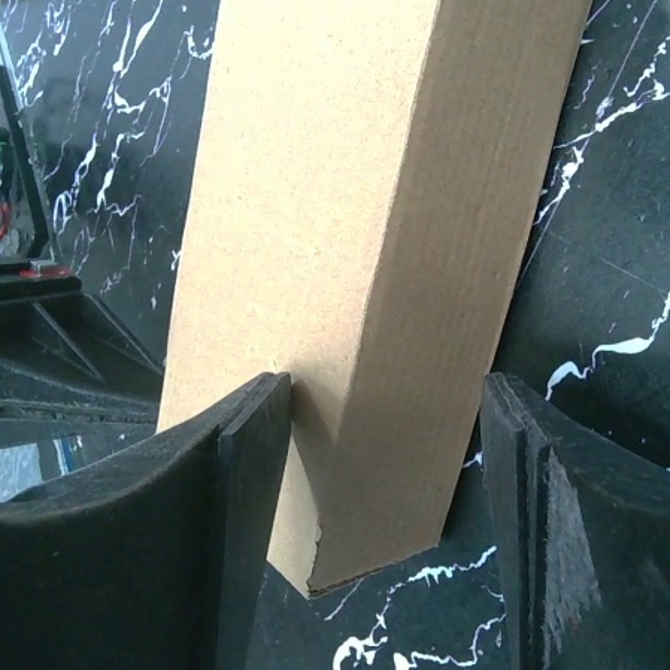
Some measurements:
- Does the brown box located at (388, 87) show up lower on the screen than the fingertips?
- no
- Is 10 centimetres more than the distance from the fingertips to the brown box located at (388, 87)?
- yes
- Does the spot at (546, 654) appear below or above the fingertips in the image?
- below
